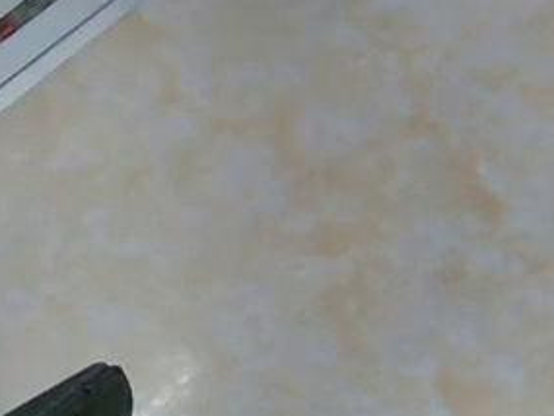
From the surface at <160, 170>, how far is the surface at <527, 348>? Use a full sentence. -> The straight-line distance between the surface at <160, 170> and the surface at <527, 348> is 162 mm.
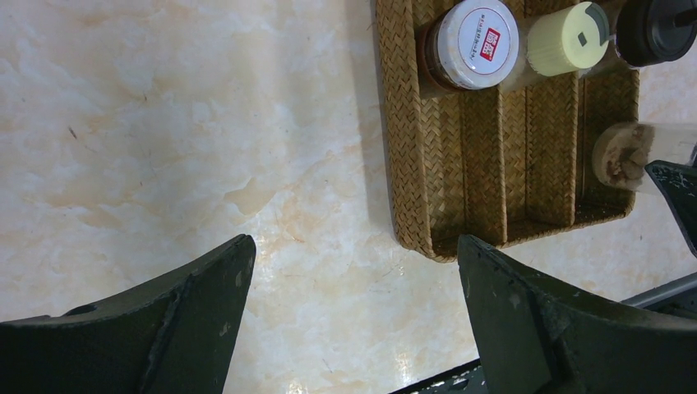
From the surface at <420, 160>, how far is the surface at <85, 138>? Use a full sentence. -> The straight-line distance between the surface at <420, 160> and the surface at <85, 138> is 255 mm.
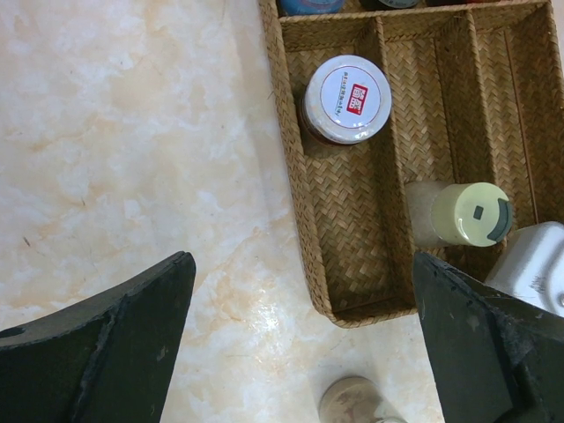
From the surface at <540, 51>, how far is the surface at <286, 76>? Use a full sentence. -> The straight-line distance between the surface at <540, 51> and the surface at <286, 76> is 254 mm.
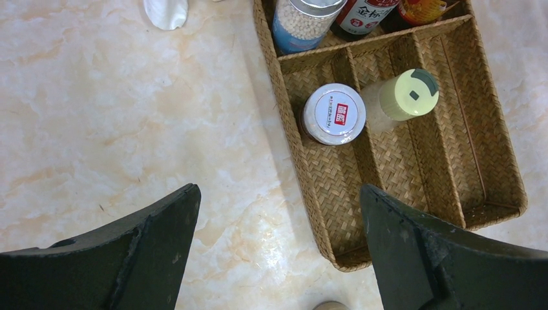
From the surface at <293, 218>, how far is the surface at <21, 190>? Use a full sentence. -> The straight-line distance between the surface at <293, 218> and the surface at <21, 190> is 335 mm.
